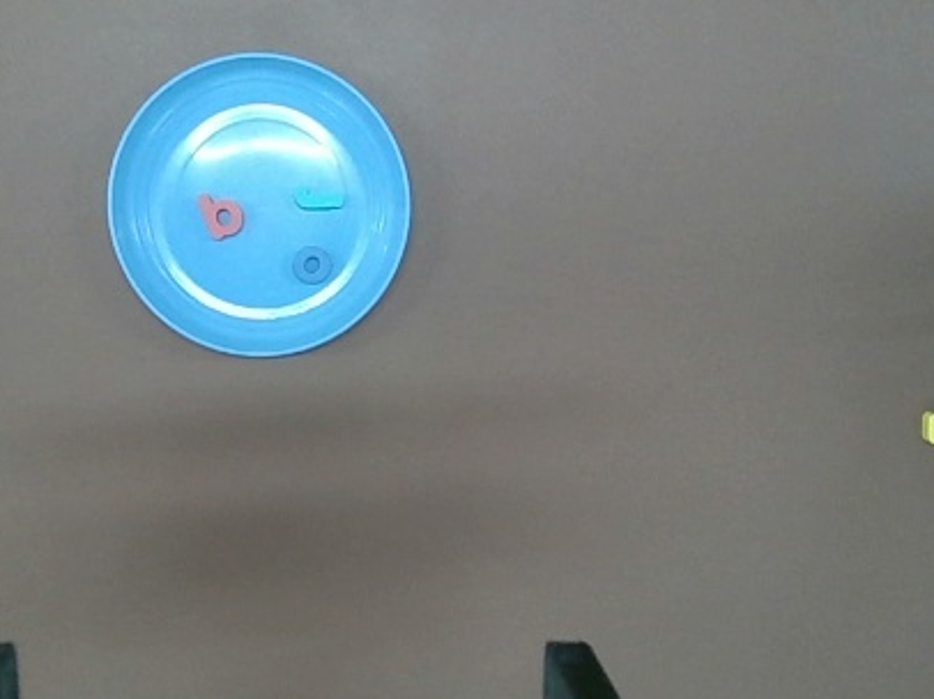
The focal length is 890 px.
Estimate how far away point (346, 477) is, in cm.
63.3
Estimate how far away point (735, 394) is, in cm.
63.7
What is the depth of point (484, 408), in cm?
63.1
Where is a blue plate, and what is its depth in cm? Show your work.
Location: (258, 187)
Edge pixels: (109, 204), (410, 204)
Apparent size = 410 - 109 = 301 px
Real size ≈ 19.7 cm
Distance = focal length * real size / apparent size = 890 * 19.7 / 301 = 58.2 cm
